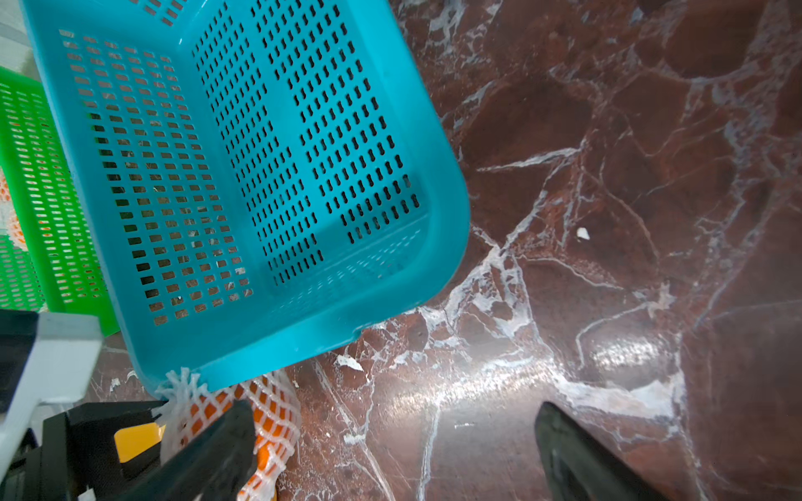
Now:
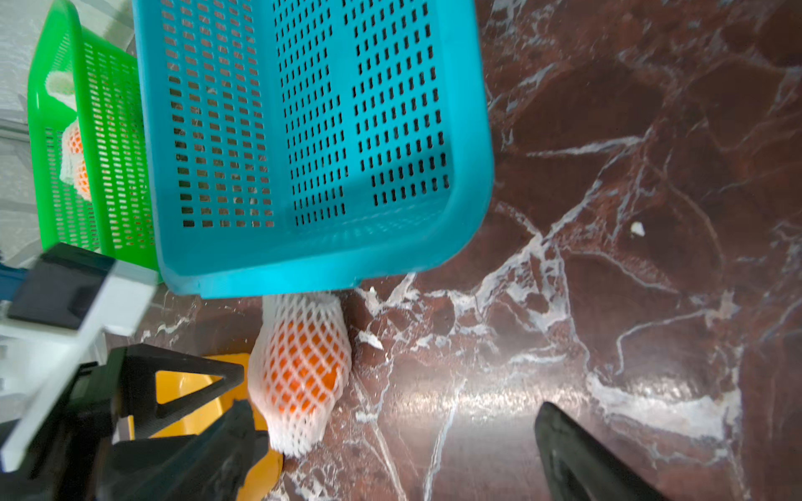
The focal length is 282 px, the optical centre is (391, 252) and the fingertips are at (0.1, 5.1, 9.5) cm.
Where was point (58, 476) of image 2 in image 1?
out of view
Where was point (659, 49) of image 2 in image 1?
[584, 64]
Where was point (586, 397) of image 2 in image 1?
[555, 394]
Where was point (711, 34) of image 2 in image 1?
[627, 49]
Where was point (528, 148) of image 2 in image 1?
[477, 163]
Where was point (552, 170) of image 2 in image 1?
[501, 184]
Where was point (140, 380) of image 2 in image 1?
[95, 447]
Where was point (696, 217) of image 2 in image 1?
[631, 219]
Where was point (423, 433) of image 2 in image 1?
[411, 447]
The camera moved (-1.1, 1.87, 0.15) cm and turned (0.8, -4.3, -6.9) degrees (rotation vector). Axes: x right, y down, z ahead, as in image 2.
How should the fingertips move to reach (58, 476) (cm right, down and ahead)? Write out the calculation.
Same point in image 1: out of view, so can't triangulate
Depth ≈ 13.0 cm
Right of the camera ≈ -15.4 cm
Down from the camera ≈ 9.7 cm
From the fingertips = (right, down, depth) − fingertips = (-15.4, 9.7, 13.0) − (0.1, 5.1, 9.5) = (-15.5, 4.6, 3.5) cm
Would the fingertips close on that exact spot? no
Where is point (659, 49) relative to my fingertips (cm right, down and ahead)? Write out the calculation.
Same point in image 1: (584, 64)
Lens distortion: small
With the camera's turn undone = (584, 64) rotated by (-0.8, 4.3, 6.9) degrees = (638, 86)
Parallax in y = 86 − 49 = 37 px
Pixels from centre = 86 − 252 = -166 px
Depth = (focal length × move down − pixels from centre × move ahead) ÷ parallax = (282 × 1.87 − (-166) × 0.15) ÷ 37 = (527.34 − (-24.9)) ÷ 37 = 552.24 ÷ 37 = 14.9 cm
Right of the camera ≈ 14.2 cm
Down from the camera ≈ -10.0 cm
From the fingertips = (right, down, depth) − fingertips = (14.2, -10.0, 14.9) − (0.1, 5.1, 9.5) = (14.1, -15.1, 5.4) cm
Would the fingertips close on that exact spot? no
